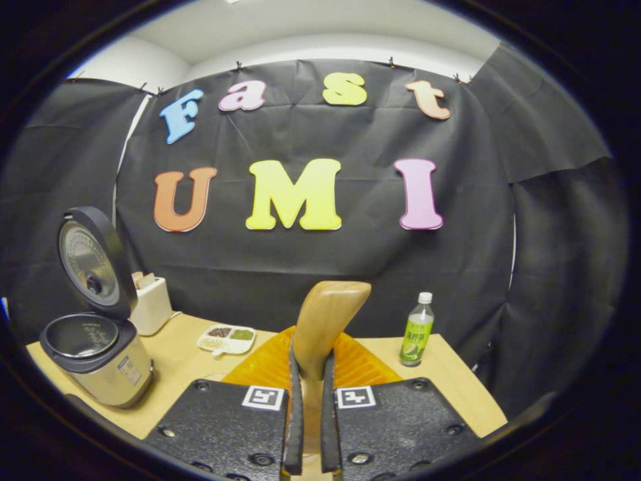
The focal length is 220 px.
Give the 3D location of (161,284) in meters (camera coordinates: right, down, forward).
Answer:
(-0.527, 0.167, 0.563)

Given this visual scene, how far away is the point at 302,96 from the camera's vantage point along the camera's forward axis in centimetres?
76.2

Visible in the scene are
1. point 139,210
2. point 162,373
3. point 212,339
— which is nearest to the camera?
point 162,373

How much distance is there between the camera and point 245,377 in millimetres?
70

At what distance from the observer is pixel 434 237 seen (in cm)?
75.9

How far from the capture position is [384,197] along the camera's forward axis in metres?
0.777

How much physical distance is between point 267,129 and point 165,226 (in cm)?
62.3

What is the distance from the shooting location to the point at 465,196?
2.426ft

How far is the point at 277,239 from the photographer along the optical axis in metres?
0.771

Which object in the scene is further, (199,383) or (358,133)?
(358,133)

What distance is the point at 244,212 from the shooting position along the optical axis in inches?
30.04

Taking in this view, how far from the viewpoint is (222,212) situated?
0.755 meters

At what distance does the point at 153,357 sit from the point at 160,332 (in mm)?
154

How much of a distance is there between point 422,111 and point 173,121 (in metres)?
1.203

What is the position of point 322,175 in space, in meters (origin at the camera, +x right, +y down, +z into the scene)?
(0.011, -0.278, 0.781)

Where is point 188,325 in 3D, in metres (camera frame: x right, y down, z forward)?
(-0.443, 0.328, 0.578)

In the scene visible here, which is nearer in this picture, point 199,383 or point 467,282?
point 199,383

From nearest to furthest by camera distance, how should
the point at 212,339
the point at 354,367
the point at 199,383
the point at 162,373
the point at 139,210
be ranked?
the point at 199,383
the point at 354,367
the point at 162,373
the point at 212,339
the point at 139,210

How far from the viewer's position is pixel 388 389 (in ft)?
0.188

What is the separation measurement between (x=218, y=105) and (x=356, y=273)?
41.69 inches

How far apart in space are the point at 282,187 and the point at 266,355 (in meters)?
0.750

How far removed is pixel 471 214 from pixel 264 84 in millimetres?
1143
